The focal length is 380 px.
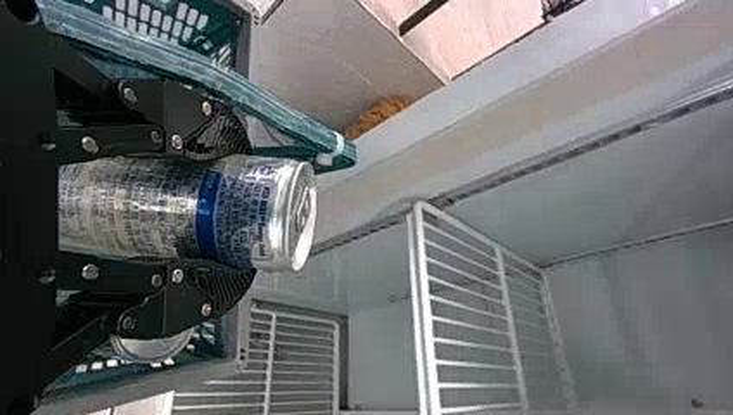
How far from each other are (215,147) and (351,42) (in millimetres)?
1026

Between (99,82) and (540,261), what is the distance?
1.807ft

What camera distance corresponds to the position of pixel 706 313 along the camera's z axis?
17.23 inches

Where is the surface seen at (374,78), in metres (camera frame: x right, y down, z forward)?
(0.006, -0.405, 1.194)

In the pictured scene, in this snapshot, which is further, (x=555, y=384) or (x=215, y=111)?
(x=555, y=384)

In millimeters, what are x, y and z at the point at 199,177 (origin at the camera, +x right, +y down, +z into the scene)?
(-69, -11, 150)

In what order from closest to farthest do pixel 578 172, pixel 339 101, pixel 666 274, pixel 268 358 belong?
pixel 578 172, pixel 666 274, pixel 268 358, pixel 339 101

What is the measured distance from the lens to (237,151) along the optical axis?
16.5cm

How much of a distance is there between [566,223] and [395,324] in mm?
411

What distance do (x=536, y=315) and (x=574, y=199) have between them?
0.728ft

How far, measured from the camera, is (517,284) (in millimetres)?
505

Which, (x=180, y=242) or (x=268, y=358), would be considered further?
(x=268, y=358)

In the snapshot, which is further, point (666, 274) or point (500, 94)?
point (666, 274)

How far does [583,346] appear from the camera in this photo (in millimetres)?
508

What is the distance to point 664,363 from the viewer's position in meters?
0.450

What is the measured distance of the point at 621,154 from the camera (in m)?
0.300

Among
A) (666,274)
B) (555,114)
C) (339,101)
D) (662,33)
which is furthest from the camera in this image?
(339,101)

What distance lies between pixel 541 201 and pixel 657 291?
24.9cm

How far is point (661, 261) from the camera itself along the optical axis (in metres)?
0.477

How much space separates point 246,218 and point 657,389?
539mm

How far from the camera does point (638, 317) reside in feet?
1.569

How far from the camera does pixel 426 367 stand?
278 millimetres

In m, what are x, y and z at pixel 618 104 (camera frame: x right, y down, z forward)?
(0.165, -0.068, 0.250)
